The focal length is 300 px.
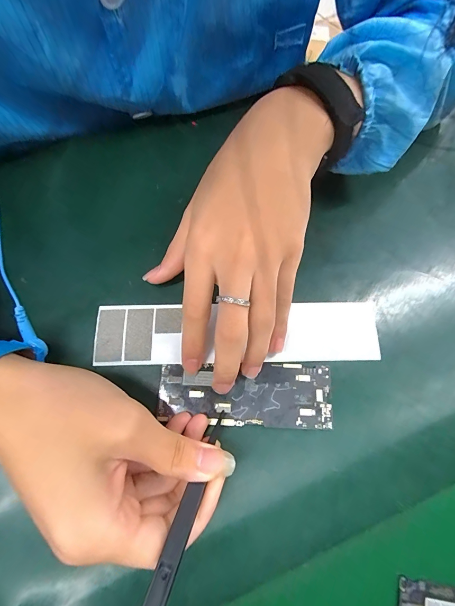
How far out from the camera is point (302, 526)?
0.20 metres

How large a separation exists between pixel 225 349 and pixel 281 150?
12.7cm

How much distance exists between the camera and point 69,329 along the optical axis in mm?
233

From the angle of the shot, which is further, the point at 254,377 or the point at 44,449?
the point at 254,377

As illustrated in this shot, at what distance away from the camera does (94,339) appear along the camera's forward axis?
0.755 ft

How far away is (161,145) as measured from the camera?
0.979 feet

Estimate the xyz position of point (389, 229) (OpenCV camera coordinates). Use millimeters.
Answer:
(163, -74, 303)

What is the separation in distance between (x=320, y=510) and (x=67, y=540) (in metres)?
0.15

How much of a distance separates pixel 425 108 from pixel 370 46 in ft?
0.20

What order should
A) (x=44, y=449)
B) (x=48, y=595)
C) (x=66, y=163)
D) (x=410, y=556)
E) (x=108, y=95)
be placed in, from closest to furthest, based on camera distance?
(x=44, y=449), (x=48, y=595), (x=410, y=556), (x=108, y=95), (x=66, y=163)

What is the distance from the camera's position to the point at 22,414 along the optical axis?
0.15m

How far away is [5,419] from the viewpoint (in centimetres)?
14.9

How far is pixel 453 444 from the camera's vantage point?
0.707ft

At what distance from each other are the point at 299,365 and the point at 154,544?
0.14 metres

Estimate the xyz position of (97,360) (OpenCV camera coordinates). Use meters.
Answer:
(-0.097, 0.043, 0.224)

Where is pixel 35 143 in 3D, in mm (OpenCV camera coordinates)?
(-177, -148, 279)

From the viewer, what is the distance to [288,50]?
0.27 meters

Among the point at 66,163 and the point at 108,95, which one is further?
the point at 66,163

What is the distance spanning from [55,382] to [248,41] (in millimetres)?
298

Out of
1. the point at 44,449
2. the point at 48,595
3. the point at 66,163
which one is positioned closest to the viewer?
the point at 44,449

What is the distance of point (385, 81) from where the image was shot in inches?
8.05

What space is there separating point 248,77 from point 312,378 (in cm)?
27.9

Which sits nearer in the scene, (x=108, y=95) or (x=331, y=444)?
(x=331, y=444)
